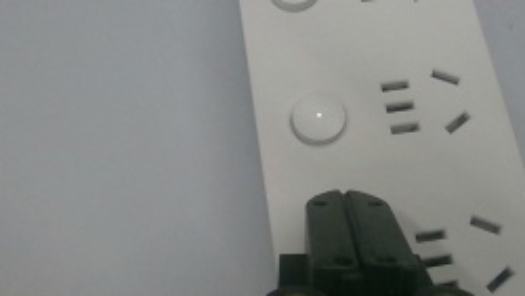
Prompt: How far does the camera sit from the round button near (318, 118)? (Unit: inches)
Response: 4.6 in

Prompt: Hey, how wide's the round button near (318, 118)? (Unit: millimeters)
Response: 14 mm

